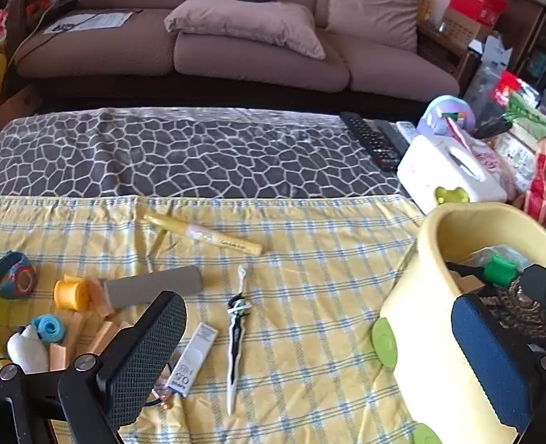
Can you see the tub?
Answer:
Yep.
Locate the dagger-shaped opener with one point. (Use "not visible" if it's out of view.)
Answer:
[237, 336]
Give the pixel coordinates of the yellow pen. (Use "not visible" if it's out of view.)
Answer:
[205, 235]
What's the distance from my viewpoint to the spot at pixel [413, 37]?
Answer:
Approx. 137.9 centimeters.
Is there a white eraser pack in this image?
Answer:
Yep.
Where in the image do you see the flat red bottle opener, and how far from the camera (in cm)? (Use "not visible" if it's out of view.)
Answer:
not visible
